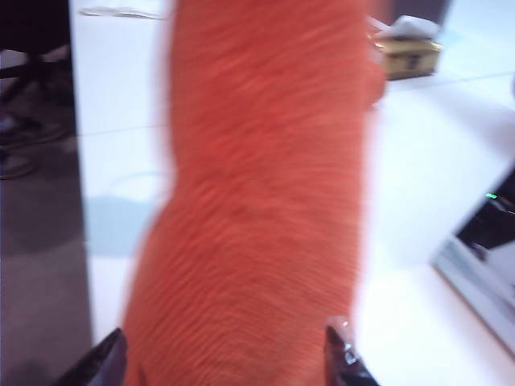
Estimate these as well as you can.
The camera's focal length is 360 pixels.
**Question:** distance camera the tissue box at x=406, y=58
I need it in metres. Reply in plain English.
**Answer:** The tissue box at x=406, y=58 has a depth from the camera of 0.675 m.

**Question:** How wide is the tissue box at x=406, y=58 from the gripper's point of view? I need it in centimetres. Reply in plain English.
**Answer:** The tissue box at x=406, y=58 measures 6.6 cm across.

